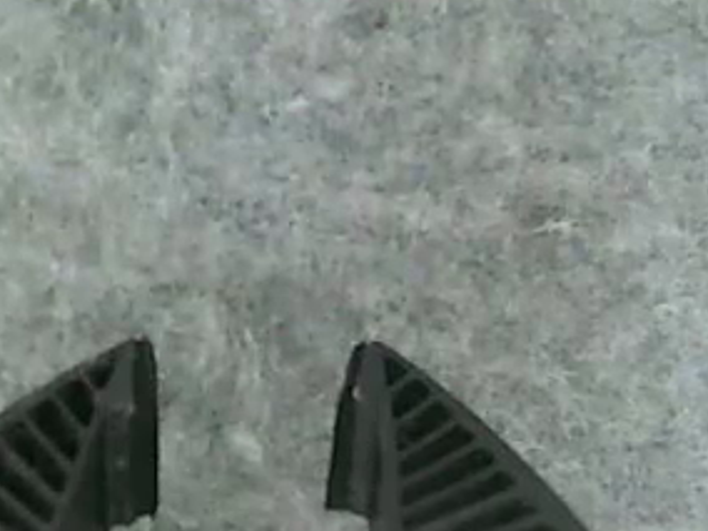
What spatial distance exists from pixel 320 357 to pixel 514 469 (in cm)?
4.0

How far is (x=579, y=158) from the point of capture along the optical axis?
0.523 ft

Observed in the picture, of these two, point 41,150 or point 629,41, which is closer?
point 41,150

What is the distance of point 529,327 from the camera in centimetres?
15.6

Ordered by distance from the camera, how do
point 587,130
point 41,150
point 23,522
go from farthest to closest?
point 587,130, point 41,150, point 23,522

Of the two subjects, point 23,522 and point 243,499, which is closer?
point 23,522

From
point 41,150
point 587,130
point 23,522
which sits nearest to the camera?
point 23,522

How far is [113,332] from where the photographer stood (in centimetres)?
13.9

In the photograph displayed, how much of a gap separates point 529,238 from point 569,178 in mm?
10

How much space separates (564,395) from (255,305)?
0.043 m

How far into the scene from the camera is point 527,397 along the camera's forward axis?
0.510 ft

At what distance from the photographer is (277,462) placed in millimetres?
144

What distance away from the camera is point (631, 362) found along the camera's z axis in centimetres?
16.0

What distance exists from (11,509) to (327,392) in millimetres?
56

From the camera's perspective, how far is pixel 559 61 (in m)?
0.159

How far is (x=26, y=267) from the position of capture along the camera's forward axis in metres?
0.136

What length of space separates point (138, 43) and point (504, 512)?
0.073 meters

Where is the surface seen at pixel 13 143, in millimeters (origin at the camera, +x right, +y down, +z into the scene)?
(-42, -15, 136)

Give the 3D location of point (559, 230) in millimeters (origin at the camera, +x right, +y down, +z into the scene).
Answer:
(27, -5, 158)

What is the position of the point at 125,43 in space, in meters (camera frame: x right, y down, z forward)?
(-0.029, -0.028, 0.141)

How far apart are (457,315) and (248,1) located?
0.050 m

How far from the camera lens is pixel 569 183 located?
0.159m
